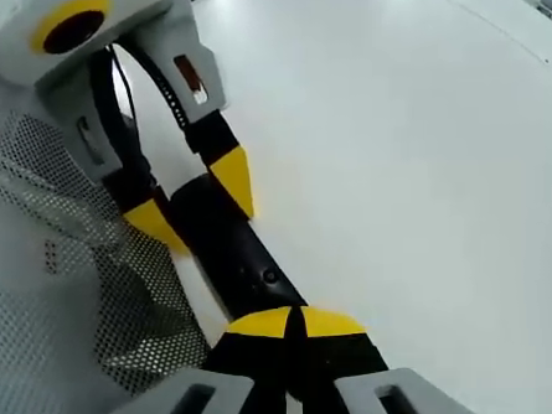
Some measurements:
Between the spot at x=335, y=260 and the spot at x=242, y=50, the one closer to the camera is the spot at x=335, y=260.
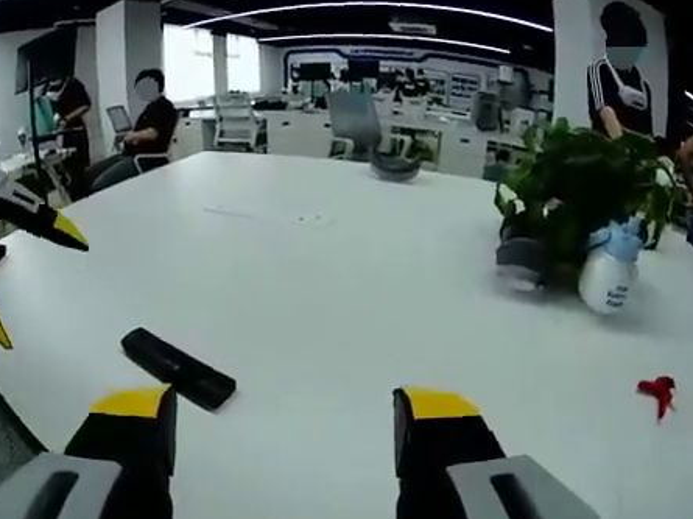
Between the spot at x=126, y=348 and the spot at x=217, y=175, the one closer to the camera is the spot at x=126, y=348.
